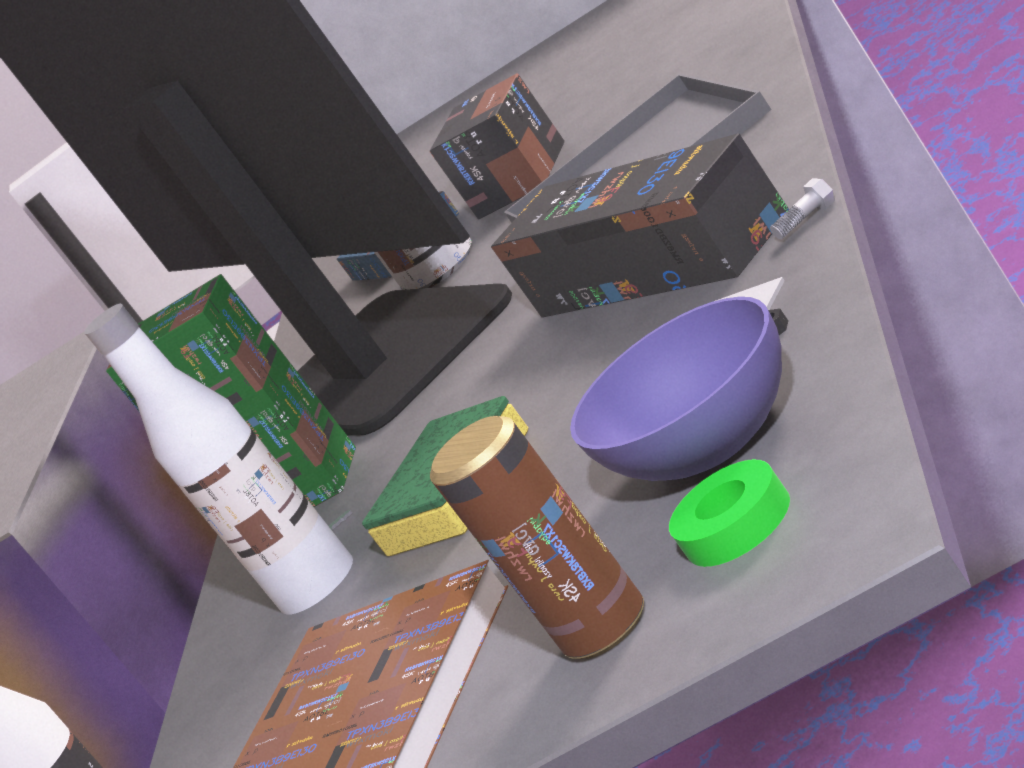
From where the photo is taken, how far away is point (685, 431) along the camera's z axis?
128.2cm

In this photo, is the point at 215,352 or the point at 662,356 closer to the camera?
the point at 662,356

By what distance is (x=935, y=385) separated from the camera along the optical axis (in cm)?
249.7

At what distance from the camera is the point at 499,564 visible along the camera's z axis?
1.217m

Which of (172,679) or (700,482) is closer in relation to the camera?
(700,482)

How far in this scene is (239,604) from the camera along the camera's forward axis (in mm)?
1598

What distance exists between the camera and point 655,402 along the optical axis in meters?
1.400

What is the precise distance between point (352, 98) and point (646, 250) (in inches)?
8.84

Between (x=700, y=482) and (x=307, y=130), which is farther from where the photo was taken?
(x=307, y=130)

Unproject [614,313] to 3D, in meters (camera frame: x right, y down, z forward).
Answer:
(0.072, -0.049, 1.621)

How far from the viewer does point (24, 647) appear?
296.5 cm

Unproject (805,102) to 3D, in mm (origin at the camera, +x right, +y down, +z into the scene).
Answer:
(221, -212, 1737)

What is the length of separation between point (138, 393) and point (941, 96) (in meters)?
2.597

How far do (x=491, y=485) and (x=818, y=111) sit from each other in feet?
2.057

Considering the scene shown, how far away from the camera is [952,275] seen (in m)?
2.441

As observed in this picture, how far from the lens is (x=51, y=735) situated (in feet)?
4.118

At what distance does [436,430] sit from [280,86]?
0.265 meters
